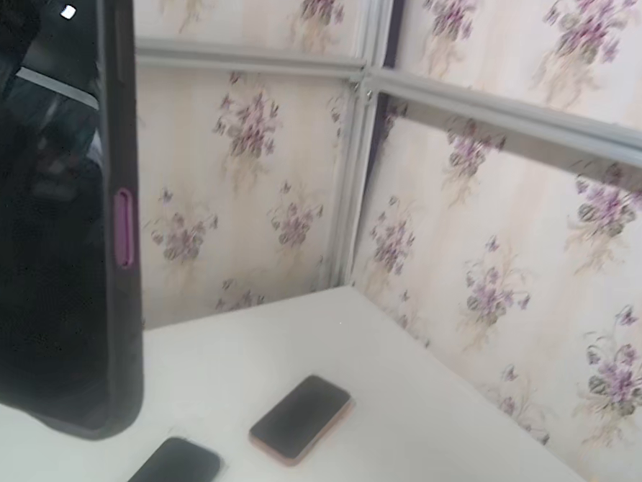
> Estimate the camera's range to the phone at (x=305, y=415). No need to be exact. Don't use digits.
twenty-five inches
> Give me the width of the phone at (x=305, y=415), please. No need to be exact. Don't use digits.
three inches
